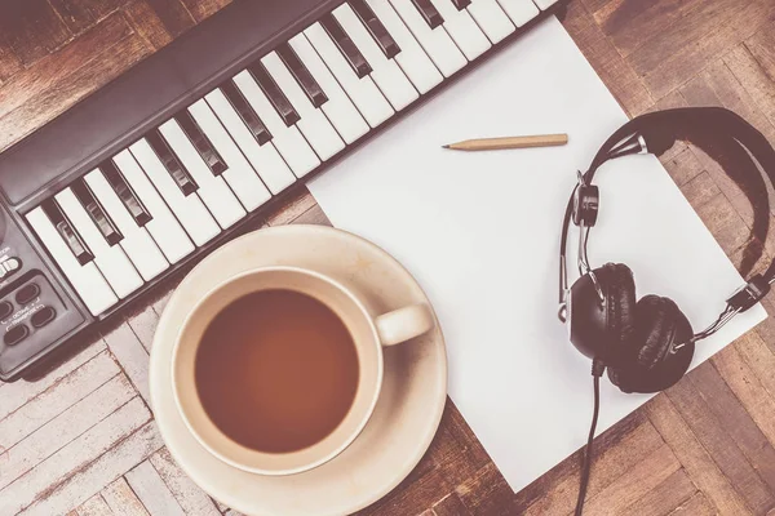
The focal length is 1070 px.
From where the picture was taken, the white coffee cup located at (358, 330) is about 0.654m away.
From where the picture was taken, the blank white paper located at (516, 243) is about 0.738m away.
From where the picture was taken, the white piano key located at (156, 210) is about 0.712m away.
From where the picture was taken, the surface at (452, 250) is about 0.735m away.
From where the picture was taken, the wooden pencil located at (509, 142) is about 0.731m away.
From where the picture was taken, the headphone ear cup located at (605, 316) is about 0.684m away.
